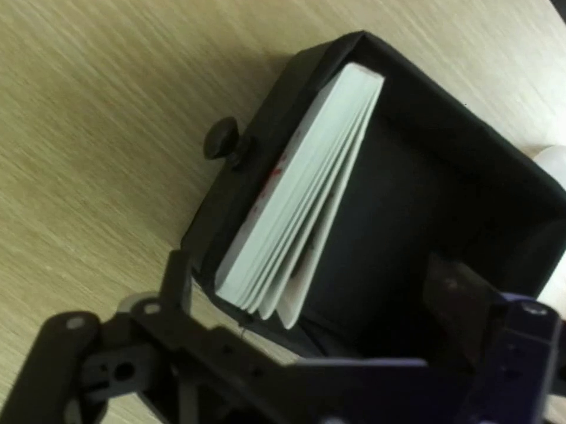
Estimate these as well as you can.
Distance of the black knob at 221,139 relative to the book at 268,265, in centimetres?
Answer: about 7.5 centimetres
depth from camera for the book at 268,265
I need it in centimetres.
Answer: about 14.9 centimetres
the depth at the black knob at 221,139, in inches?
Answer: about 7.9 inches
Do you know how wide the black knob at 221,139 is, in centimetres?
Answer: about 1.7 centimetres
